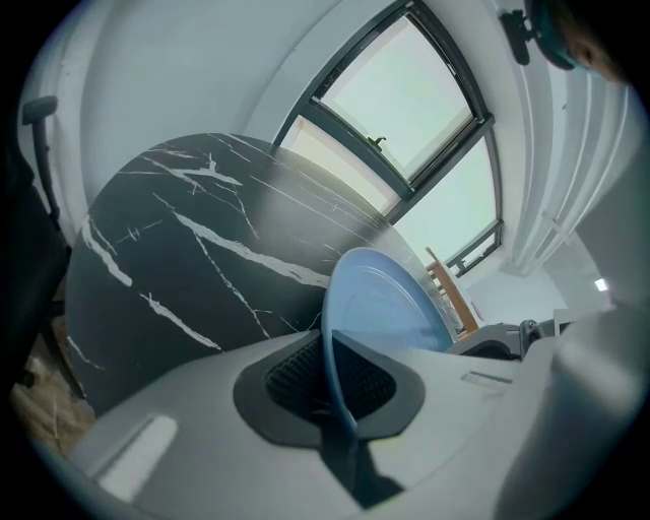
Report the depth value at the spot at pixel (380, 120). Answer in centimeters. 64.7 cm
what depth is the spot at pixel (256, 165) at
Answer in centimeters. 24.1 cm
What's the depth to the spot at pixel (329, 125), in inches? 23.7 in
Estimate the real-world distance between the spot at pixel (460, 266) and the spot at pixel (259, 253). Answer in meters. 3.224 m
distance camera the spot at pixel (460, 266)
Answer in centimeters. 219.3 cm
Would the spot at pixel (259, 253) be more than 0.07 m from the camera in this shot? yes
